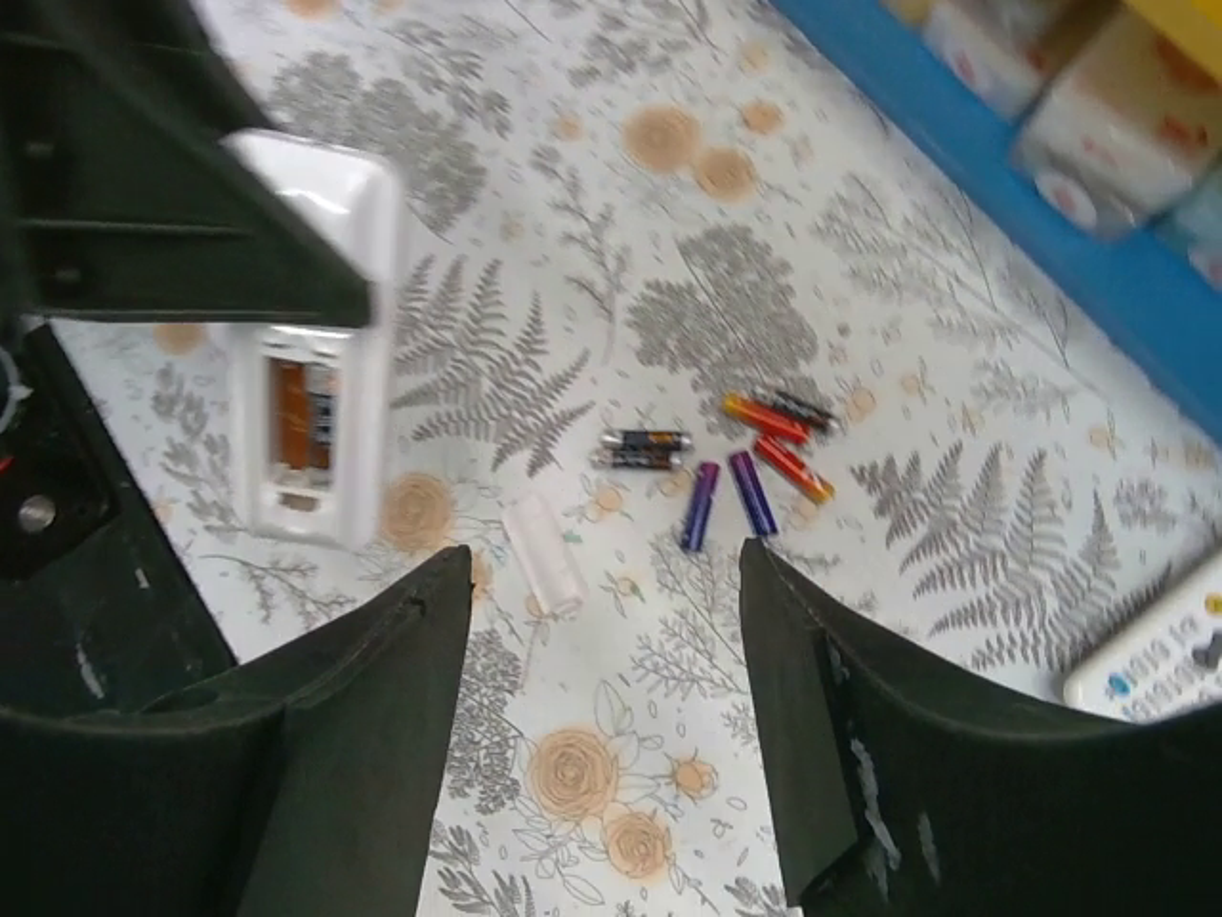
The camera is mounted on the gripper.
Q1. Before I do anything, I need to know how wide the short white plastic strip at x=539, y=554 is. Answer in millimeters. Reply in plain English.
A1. A grasp on the short white plastic strip at x=539, y=554 requires a jaw opening of about 23 millimeters.

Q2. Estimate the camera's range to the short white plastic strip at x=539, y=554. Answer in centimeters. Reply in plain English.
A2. Relative to the camera, the short white plastic strip at x=539, y=554 sits at a depth of 36.4 centimeters.

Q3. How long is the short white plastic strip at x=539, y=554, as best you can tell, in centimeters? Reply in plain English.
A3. The estimated length of the short white plastic strip at x=539, y=554 is 5.9 centimeters.

